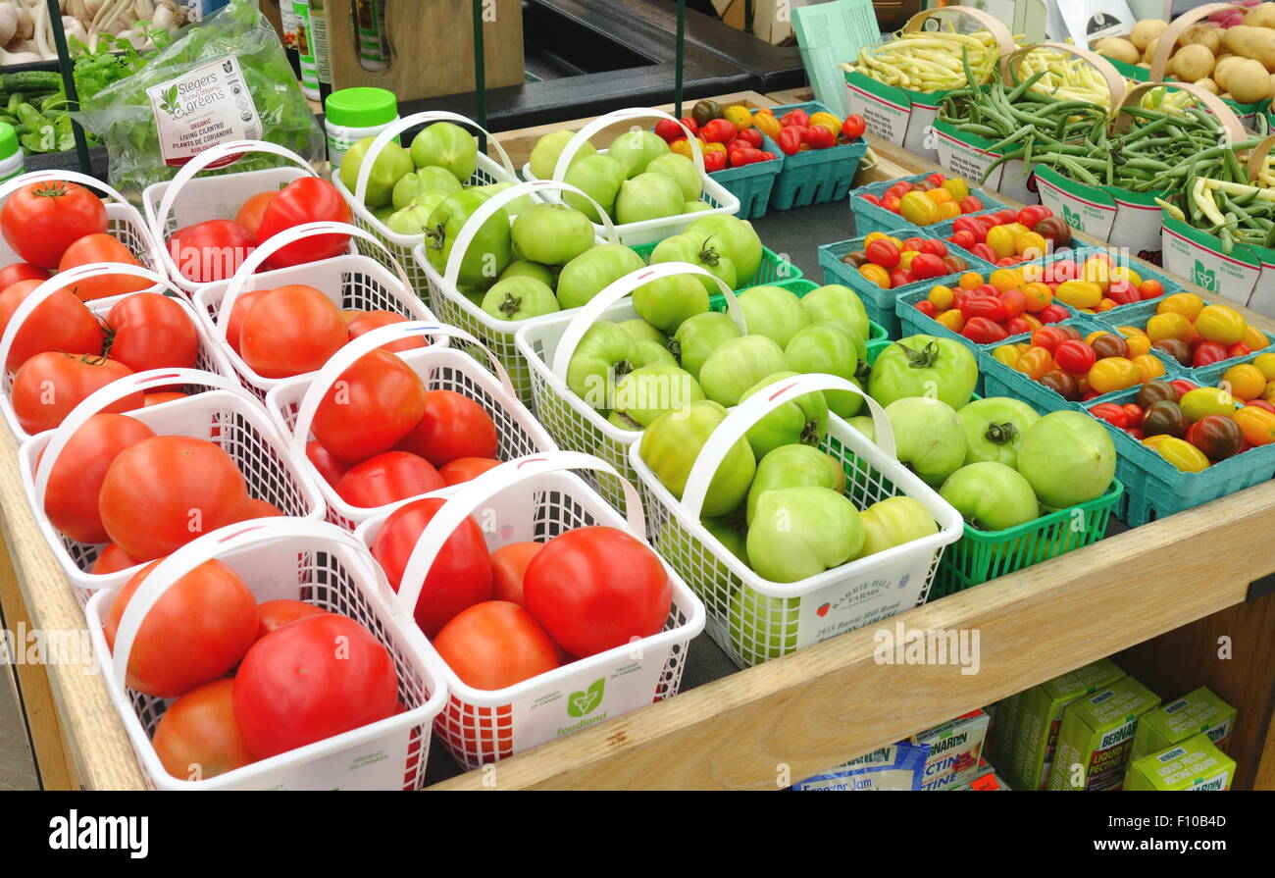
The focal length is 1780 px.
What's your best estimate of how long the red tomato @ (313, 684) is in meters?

0.08 metres

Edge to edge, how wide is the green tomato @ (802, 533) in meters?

0.06 metres

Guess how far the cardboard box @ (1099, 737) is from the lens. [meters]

1.33 metres

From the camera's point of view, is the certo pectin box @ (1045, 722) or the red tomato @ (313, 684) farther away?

the certo pectin box

